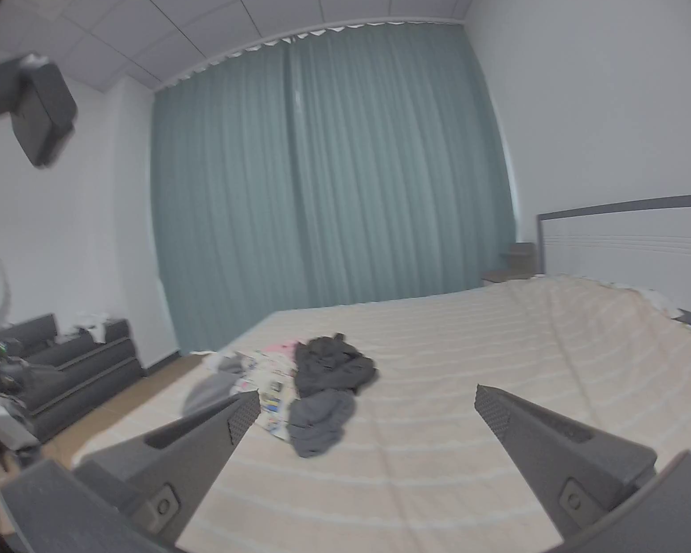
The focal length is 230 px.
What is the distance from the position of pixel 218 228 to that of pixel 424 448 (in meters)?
2.096

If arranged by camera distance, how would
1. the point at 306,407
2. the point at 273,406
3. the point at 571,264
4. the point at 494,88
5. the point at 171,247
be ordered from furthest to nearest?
the point at 171,247, the point at 494,88, the point at 571,264, the point at 273,406, the point at 306,407

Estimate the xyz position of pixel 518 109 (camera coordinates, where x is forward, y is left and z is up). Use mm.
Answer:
(1164, -1238, 1224)

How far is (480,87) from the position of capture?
4.712 ft

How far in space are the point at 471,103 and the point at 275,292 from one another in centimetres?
231.1

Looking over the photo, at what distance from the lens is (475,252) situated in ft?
5.499

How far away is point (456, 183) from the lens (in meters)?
1.612

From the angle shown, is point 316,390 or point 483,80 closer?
point 316,390

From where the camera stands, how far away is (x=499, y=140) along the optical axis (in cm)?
149.9

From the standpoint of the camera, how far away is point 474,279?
170.6 centimetres

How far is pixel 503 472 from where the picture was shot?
0.785 ft

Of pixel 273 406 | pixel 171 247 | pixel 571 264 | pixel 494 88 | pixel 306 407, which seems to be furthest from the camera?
pixel 171 247

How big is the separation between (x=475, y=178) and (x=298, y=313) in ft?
5.587

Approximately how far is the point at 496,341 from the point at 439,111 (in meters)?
1.802

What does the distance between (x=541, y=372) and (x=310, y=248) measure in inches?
63.44

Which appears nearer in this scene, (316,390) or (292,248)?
(316,390)

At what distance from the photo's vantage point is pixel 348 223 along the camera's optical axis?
1.742 metres

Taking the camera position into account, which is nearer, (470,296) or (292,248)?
(470,296)

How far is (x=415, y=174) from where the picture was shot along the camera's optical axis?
1.637 metres

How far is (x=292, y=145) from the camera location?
5.545ft

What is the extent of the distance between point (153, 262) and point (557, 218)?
10.893 feet

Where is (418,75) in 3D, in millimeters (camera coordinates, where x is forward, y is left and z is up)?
(1493, -584, 1703)

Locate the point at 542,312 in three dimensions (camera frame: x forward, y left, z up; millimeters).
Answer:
(733, -797, -146)
